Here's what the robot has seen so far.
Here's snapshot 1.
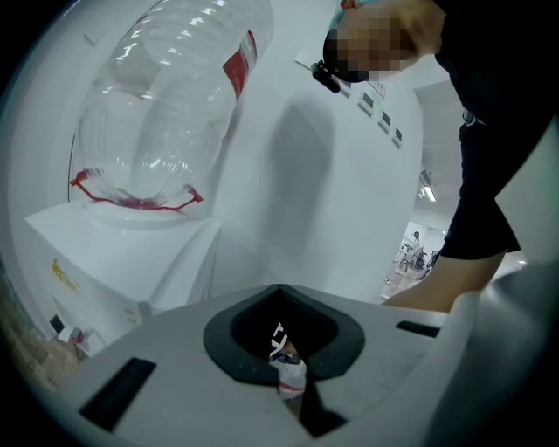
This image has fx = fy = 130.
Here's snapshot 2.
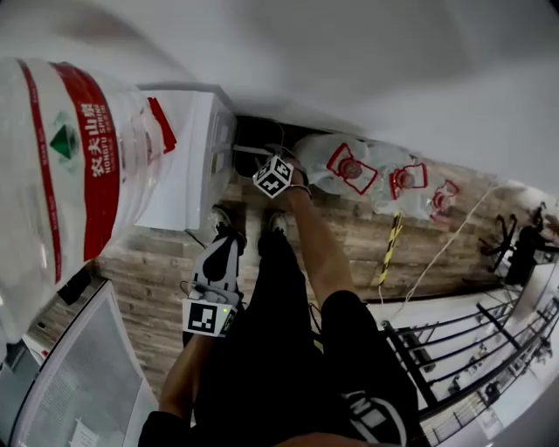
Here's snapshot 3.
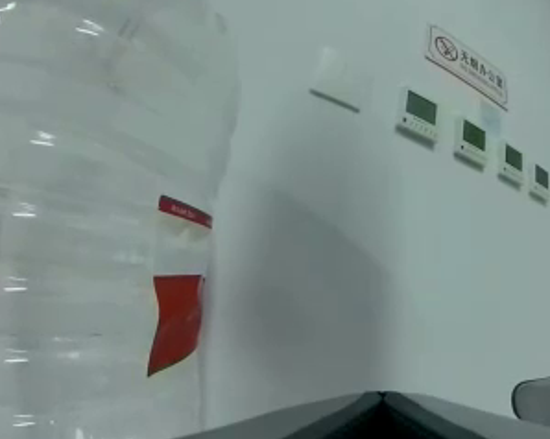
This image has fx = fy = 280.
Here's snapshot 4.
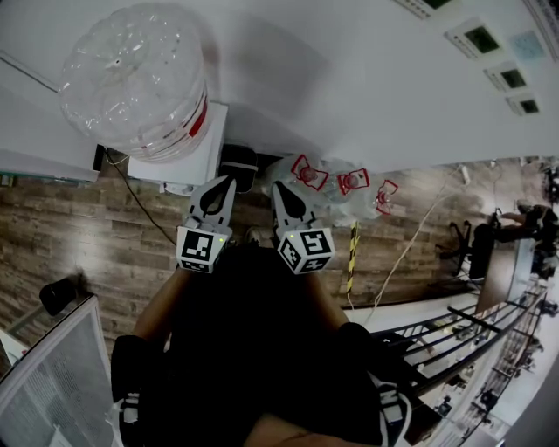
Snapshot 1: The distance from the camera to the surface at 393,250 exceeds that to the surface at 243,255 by 236 millimetres.
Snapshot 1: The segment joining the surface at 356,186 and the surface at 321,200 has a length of 167 millimetres.
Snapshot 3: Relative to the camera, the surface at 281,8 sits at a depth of 447 millimetres.
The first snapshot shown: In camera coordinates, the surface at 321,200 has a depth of 422 millimetres.
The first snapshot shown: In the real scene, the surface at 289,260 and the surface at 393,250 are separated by 671 millimetres, point to point.
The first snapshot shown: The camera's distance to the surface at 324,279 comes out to 511 millimetres.
